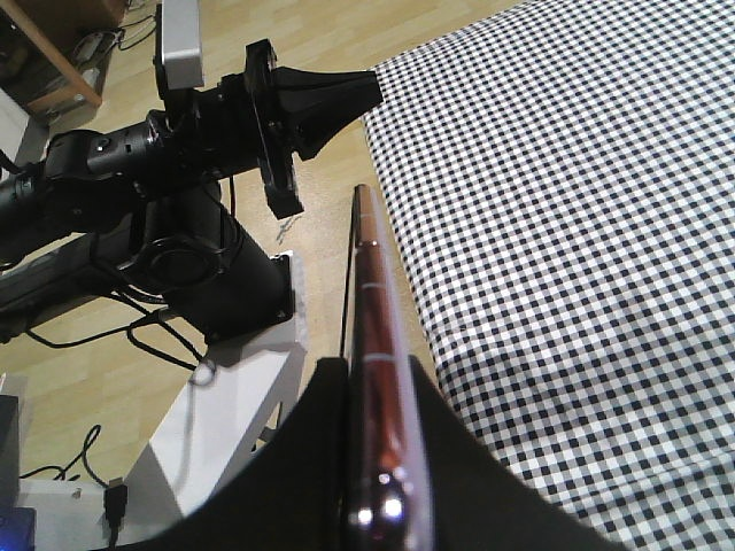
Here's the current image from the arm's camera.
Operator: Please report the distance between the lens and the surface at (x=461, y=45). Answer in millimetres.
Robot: That's 1145 mm.
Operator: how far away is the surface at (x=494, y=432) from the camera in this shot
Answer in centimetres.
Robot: 68.0 cm.
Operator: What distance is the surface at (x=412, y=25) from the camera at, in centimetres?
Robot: About 224.6 cm.
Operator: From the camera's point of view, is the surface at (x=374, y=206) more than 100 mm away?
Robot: yes
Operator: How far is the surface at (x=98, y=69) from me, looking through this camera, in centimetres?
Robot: I'd say 282.0 cm.
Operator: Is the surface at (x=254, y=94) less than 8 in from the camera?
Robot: no
